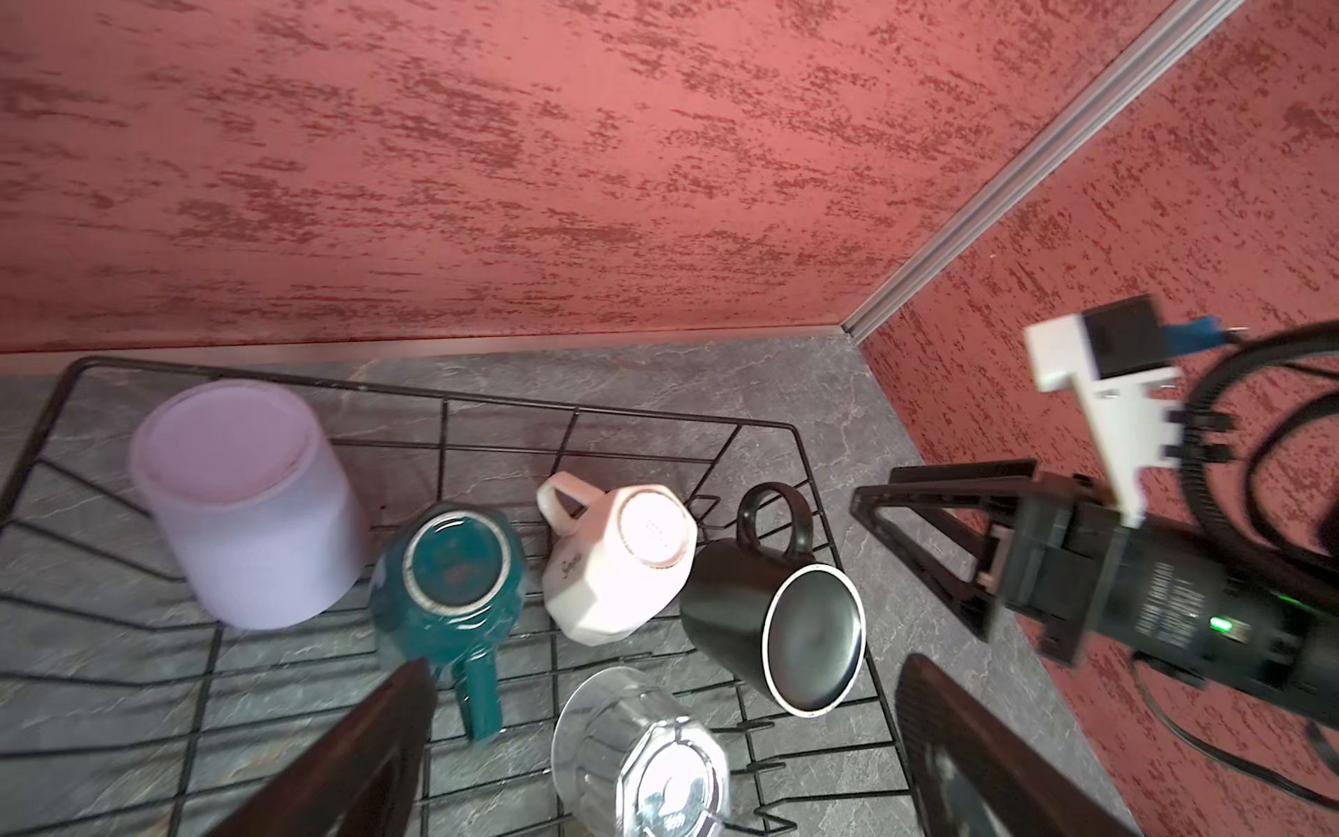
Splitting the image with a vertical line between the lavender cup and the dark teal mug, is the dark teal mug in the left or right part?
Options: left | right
right
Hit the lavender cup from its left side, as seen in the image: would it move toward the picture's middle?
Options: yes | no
yes
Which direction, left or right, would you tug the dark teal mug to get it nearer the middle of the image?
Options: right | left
right
